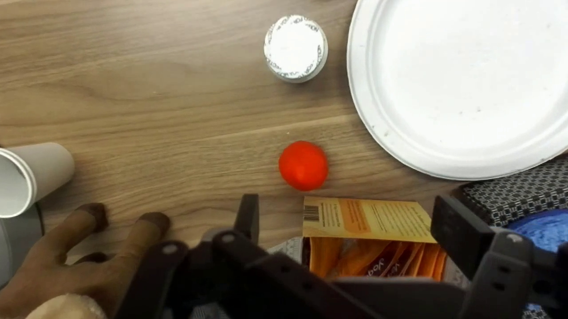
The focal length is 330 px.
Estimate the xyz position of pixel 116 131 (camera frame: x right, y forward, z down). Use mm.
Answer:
(-167, 321, -30)

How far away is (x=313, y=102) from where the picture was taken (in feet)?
0.979

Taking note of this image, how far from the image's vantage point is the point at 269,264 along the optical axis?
0.093m

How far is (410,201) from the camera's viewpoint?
31.3cm

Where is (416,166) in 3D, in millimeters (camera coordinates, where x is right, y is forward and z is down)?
(116, 289, 5)

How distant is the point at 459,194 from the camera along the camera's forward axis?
0.302m

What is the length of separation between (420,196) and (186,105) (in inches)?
9.43

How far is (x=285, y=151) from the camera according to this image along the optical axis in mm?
289

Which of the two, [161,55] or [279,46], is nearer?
[279,46]

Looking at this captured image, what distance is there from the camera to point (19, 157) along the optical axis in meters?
0.271

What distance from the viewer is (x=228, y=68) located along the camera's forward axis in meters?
0.297

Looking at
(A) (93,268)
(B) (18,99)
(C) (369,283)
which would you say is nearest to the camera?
(C) (369,283)

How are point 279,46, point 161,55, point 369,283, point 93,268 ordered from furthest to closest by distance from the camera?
point 161,55, point 93,268, point 279,46, point 369,283

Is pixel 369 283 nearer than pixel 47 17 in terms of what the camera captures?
Yes

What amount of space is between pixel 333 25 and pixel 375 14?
0.035 m

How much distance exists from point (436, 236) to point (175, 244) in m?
0.119

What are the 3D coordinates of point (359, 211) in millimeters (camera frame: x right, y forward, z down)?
(65, 289, 44)

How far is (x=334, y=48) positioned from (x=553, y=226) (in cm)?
21.3

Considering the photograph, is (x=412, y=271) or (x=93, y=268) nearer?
(x=412, y=271)

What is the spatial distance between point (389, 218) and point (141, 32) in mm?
275

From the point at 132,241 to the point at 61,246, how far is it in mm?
56

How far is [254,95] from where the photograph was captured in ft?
0.989

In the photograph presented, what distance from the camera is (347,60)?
0.269 m
